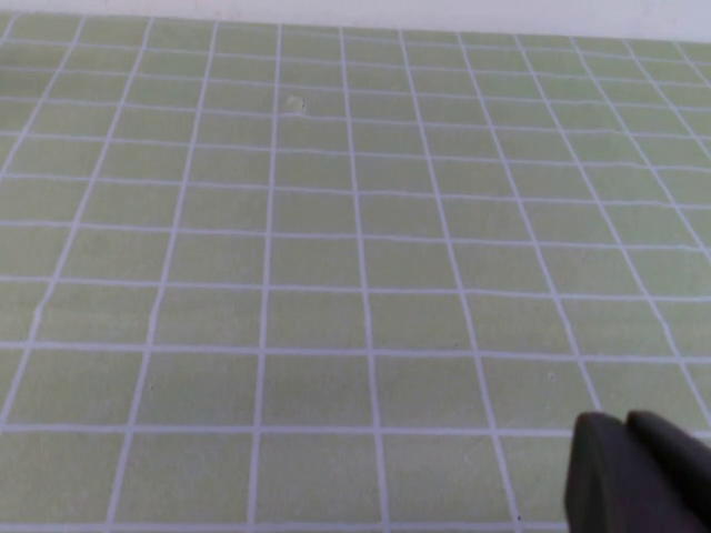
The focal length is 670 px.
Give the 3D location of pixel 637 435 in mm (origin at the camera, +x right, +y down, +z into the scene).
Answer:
(43, 24, 104)

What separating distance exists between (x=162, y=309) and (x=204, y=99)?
194 millimetres

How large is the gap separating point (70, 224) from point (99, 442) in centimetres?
13.6

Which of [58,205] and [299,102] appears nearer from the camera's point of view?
[58,205]

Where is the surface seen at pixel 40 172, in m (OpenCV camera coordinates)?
(-0.175, -0.061, 0.381)

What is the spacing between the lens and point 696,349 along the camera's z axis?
0.34 metres

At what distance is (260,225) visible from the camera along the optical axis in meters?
0.37

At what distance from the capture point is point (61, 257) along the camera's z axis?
334 mm

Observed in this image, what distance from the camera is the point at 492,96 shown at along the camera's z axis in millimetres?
500

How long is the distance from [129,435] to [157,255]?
10.5 cm

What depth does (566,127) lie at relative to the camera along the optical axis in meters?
0.48

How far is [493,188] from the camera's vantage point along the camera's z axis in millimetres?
418

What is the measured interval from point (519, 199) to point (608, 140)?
4.25 inches

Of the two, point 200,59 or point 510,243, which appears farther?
point 200,59

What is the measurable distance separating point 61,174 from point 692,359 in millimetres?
347

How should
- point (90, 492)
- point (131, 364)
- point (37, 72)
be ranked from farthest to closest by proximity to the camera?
1. point (37, 72)
2. point (131, 364)
3. point (90, 492)

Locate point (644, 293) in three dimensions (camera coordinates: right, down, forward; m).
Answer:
(0.156, 0.007, 0.363)

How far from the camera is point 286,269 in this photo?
1.136ft

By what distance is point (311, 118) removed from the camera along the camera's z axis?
45.3cm

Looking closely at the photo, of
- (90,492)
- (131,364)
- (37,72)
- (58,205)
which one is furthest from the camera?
(37,72)

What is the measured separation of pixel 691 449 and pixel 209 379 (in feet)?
0.73

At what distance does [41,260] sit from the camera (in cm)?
33.2

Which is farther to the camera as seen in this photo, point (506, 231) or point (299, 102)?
point (299, 102)
